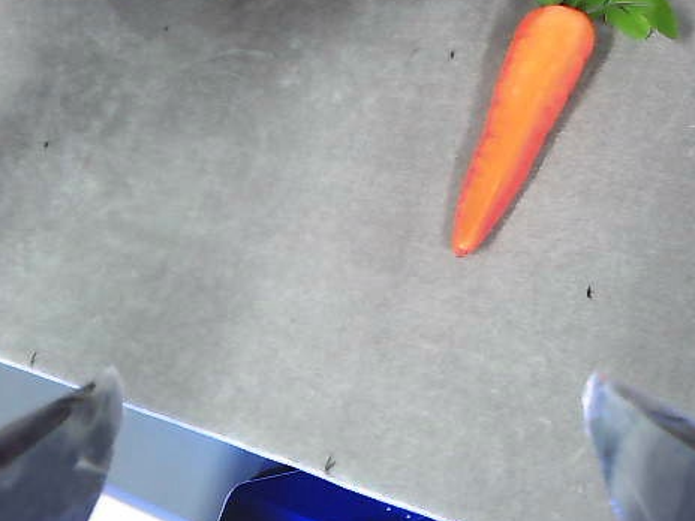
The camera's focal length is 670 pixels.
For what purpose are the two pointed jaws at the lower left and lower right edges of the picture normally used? Gripping and picking up objects
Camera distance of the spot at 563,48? ~345 millimeters
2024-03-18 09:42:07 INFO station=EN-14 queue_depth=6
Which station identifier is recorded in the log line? The recorded station identifier is EN-14.
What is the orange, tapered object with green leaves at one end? A carrot, possibly a toy
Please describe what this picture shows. The picture shows an orange carrot with green leaves lying on a grey surface, with two gripper tips at the lower corners and a dark blue object visible beyond the surface's edge at the bottom.
